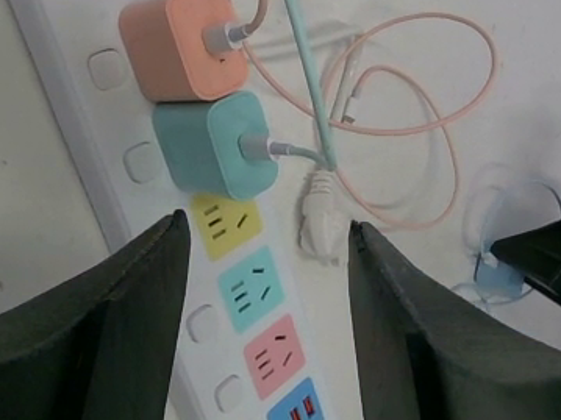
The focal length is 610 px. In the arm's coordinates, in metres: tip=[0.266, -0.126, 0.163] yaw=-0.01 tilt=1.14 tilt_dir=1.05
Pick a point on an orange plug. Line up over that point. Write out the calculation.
Orange plug: pixel (177, 69)
Going straight down, the gripper lands at: (12, 205)
Error right in the image: about 0.029 m
Error up in the image: about 0.053 m
Image right, in the arm's axes = (cos(yaw), sin(yaw)) = (cos(-0.01), sin(-0.01)) = (1.000, -0.010)
Image up, in the arm's axes = (-sin(yaw), cos(yaw)) = (0.010, 1.000)
Move = error right * image right + error up * image up = 0.029 * (1.000, -0.010) + 0.053 * (0.010, 1.000) = (0.030, 0.053) m
Target = tip + move = (0.266, -0.126) + (0.030, 0.053) = (0.296, -0.073) m
Distance to move = sqrt(0.030^2 + 0.053^2) = 0.061 m
Lined up before the move (within 0.02 m)? 0.061 >= 0.02, so no
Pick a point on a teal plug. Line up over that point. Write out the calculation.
Teal plug: pixel (197, 135)
Going straight down, the gripper lands at: (12, 205)
Error right in the image: about 0.044 m
Error up in the image: about 0.029 m
Image right, in the arm's axes = (cos(yaw), sin(yaw)) = (cos(-0.01), sin(-0.01)) = (1.000, -0.010)
Image up, in the arm's axes = (-sin(yaw), cos(yaw)) = (0.010, 1.000)
Move = error right * image right + error up * image up = 0.044 * (1.000, -0.010) + 0.029 * (0.010, 1.000) = (0.044, 0.029) m
Target = tip + move = (0.266, -0.126) + (0.044, 0.029) = (0.310, -0.097) m
Distance to move = sqrt(0.044^2 + 0.029^2) = 0.053 m
Lined up before the move (within 0.02 m)? 0.053 >= 0.02, so no
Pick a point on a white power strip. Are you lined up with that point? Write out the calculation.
White power strip: pixel (250, 395)
Going straight down, the gripper lands at: (12, 205)
Error right in the image: about 0.109 m
Error up in the image: about -0.098 m
Image right, in the arm's axes = (cos(yaw), sin(yaw)) = (cos(-0.01), sin(-0.01)) = (1.000, -0.010)
Image up, in the arm's axes = (-sin(yaw), cos(yaw)) = (0.010, 1.000)
Move = error right * image right + error up * image up = 0.109 * (1.000, -0.010) + (-0.098) * (0.010, 1.000) = (0.108, -0.099) m
Target = tip + move = (0.266, -0.126) + (0.108, -0.099) = (0.374, -0.225) m
Distance to move = sqrt(0.108^2 + (-0.099)^2) = 0.147 m
Lined up (within 0.02 m)? 0.147 >= 0.02, so no
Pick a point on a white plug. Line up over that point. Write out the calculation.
White plug: pixel (322, 220)
Going straight down, the gripper lands at: (12, 205)
Error right in the image: about 0.169 m
Error up in the image: about -0.012 m
Image right, in the arm's axes = (cos(yaw), sin(yaw)) = (cos(-0.01), sin(-0.01)) = (1.000, -0.010)
Image up, in the arm's axes = (-sin(yaw), cos(yaw)) = (0.010, 1.000)
Move = error right * image right + error up * image up = 0.169 * (1.000, -0.010) + (-0.012) * (0.010, 1.000) = (0.169, -0.014) m
Target = tip + move = (0.266, -0.126) + (0.169, -0.014) = (0.435, -0.140) m
Distance to move = sqrt(0.169^2 + (-0.014)^2) = 0.170 m
Lined up before the move (within 0.02 m)? 0.170 >= 0.02, so no
